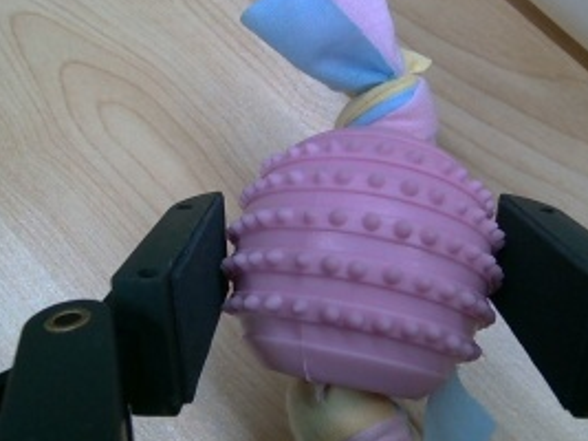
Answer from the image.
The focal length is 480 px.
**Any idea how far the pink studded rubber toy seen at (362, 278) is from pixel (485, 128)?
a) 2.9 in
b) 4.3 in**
b

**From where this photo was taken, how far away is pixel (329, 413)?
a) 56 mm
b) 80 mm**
b

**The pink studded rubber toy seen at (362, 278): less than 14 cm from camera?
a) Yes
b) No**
a

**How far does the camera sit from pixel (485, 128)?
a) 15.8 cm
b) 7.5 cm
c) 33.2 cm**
a

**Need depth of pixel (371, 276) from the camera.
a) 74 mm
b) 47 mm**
a

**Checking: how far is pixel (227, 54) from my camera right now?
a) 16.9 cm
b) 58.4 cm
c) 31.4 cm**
a

